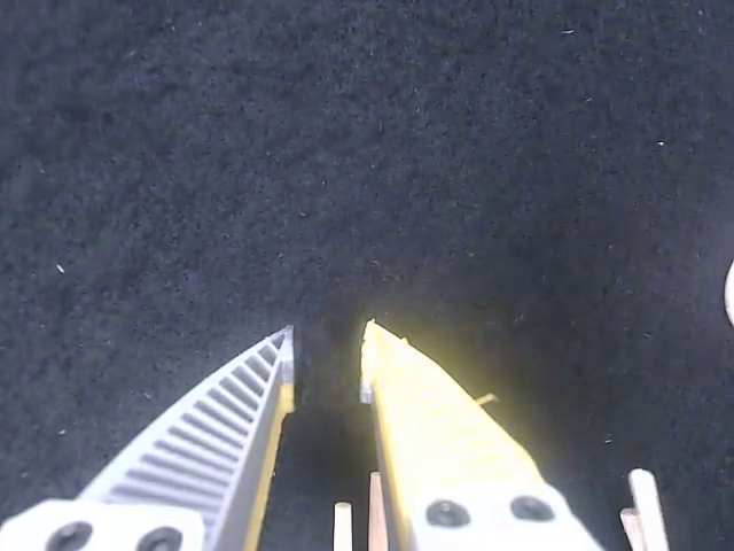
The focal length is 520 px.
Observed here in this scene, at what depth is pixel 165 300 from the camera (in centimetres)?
14.2

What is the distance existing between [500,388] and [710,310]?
0.077 m

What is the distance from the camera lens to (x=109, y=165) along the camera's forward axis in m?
0.142

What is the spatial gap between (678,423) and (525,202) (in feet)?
0.280

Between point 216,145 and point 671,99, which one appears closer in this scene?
point 216,145

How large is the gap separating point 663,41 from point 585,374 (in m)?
0.112

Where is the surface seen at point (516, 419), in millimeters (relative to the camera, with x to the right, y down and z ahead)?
(49, 45, 156)

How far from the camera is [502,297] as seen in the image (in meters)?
0.158

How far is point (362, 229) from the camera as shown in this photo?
5.97 inches

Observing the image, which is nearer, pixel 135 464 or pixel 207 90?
pixel 135 464

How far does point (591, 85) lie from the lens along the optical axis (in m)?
0.167

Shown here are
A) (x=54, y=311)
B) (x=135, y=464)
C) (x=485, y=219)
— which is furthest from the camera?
(x=485, y=219)

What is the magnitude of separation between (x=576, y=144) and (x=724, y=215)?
5.7 cm

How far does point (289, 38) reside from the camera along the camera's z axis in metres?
0.151

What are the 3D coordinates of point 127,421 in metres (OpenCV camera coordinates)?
(-0.060, 0.041, 0.138)

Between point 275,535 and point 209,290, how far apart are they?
0.226 feet

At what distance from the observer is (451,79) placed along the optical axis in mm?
159

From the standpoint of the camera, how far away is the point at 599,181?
16.5cm

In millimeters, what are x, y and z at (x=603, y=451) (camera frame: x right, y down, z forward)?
(77, 56, 161)

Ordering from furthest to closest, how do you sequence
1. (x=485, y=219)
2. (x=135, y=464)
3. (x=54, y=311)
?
(x=485, y=219)
(x=54, y=311)
(x=135, y=464)

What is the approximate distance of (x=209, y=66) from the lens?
5.79 inches

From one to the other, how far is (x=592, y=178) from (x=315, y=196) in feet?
0.288

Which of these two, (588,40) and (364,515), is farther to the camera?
(588,40)
